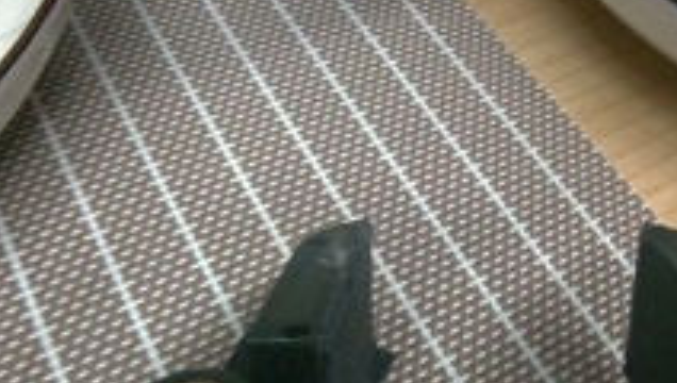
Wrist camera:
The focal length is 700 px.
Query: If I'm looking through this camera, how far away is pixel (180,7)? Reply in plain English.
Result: In camera coordinates, pixel (180,7) has a depth of 154 millimetres.
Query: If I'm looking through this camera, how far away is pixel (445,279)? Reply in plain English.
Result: In camera coordinates, pixel (445,279) has a depth of 115 millimetres.
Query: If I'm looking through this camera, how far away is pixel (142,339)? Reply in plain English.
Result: In camera coordinates, pixel (142,339) has a depth of 110 millimetres.
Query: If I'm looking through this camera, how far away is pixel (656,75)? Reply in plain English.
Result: In camera coordinates, pixel (656,75) has a depth of 145 millimetres.
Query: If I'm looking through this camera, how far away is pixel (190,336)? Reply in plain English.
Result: In camera coordinates, pixel (190,336) has a depth of 110 millimetres.
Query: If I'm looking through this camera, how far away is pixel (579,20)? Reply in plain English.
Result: In camera coordinates, pixel (579,20) has a depth of 155 millimetres.
